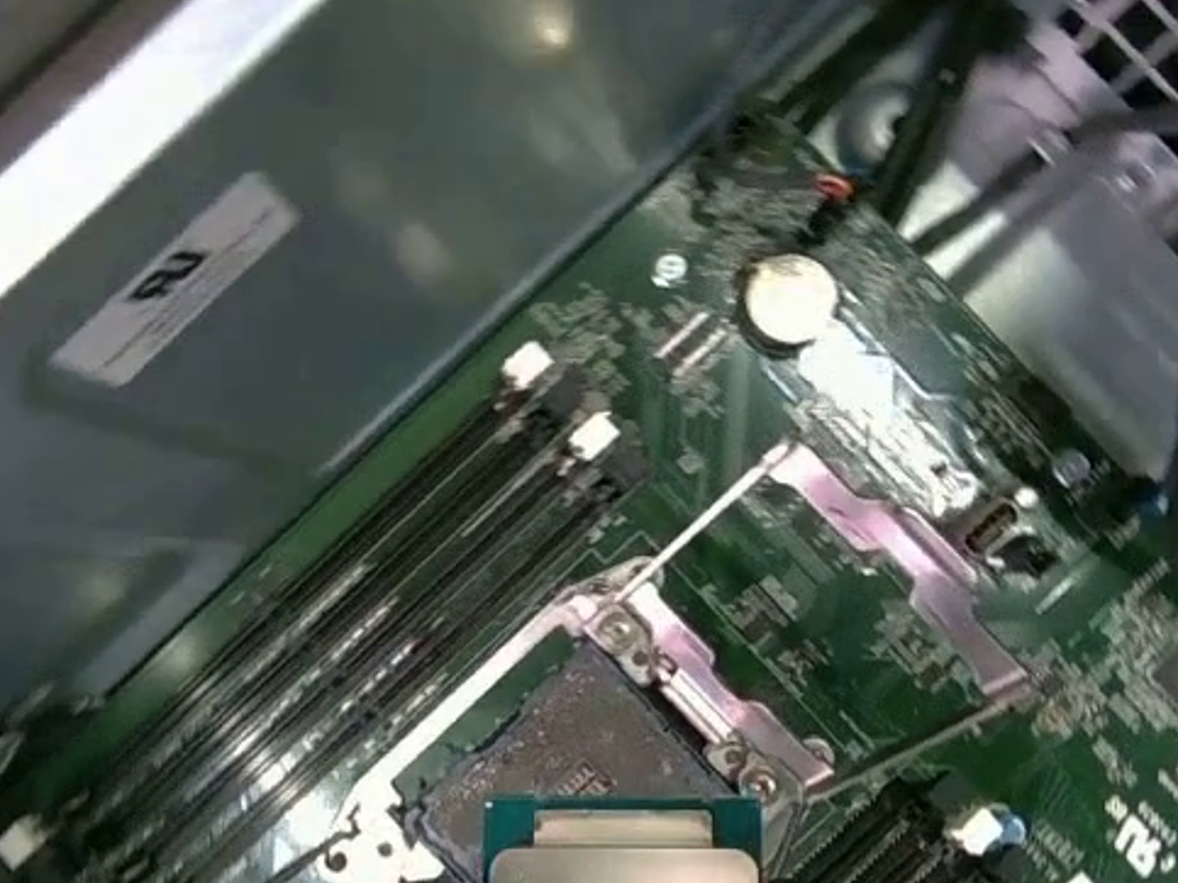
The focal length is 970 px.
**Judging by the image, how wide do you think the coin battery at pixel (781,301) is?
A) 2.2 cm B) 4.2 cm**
A)

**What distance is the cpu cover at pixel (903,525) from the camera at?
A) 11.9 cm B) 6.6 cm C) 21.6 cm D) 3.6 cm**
C)

